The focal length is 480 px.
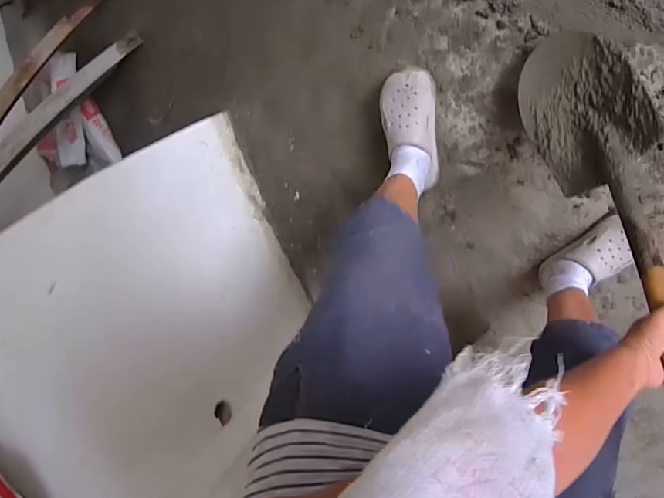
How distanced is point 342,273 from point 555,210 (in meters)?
0.55

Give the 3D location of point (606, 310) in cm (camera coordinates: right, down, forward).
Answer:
(59.2, 14.4, 90.9)

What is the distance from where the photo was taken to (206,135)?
1.11 m

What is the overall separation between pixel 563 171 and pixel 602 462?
458mm

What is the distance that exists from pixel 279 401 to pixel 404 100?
604 mm

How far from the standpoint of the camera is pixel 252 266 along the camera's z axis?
1184 mm

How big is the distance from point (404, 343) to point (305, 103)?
2.408ft

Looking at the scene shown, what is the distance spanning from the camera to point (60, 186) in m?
1.85

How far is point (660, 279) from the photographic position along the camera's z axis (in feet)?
1.55

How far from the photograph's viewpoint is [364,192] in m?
1.13

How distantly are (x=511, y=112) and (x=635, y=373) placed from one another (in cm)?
58.5

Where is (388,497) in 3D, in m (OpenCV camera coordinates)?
(0.015, 0.083, 0.143)

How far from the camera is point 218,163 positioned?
1.13 m

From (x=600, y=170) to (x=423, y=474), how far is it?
62.9cm

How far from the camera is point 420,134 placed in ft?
2.88

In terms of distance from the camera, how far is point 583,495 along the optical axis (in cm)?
42.5

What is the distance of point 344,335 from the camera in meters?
0.52

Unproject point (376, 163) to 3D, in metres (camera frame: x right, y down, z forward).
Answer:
(0.098, -0.194, 1.063)
